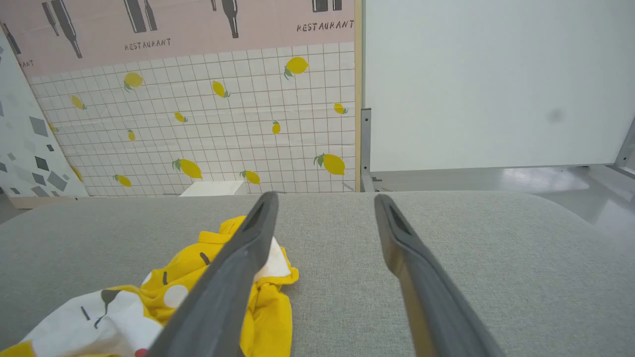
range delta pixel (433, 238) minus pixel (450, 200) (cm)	-9.0
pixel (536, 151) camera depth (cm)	103.4
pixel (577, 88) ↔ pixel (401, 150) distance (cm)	69.9
